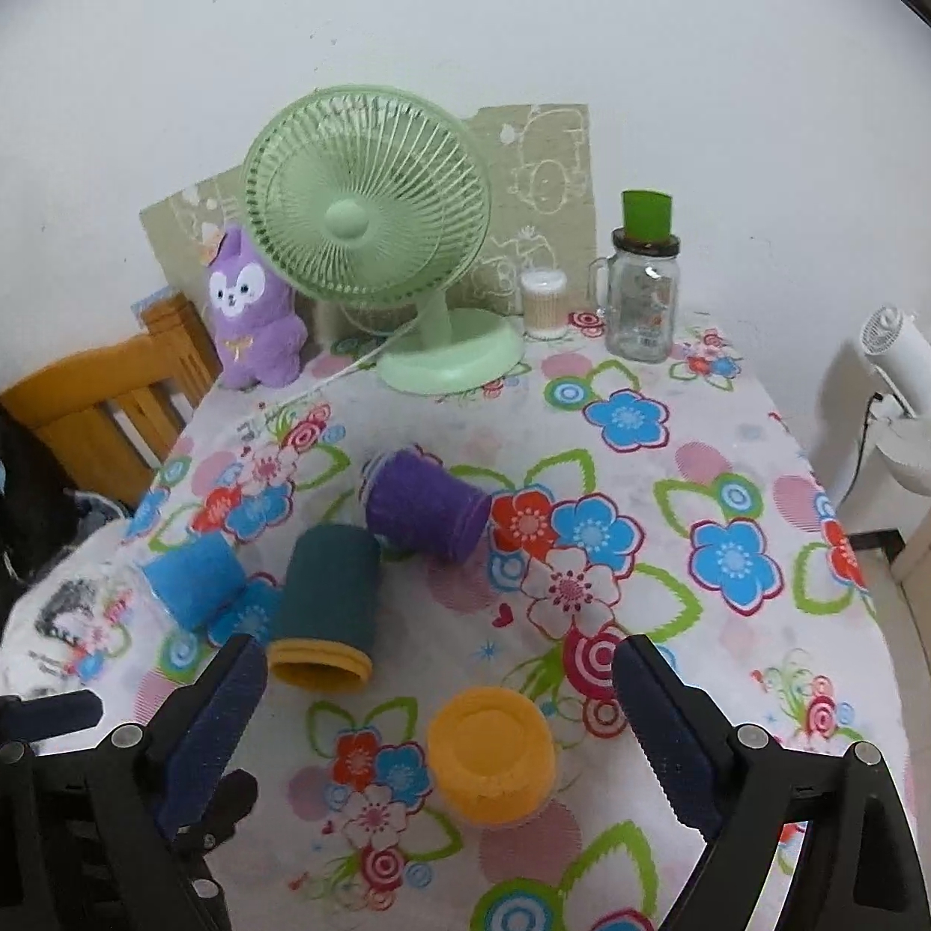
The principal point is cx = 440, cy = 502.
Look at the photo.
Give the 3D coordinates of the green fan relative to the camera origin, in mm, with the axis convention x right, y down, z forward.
(-55, -240, 285)
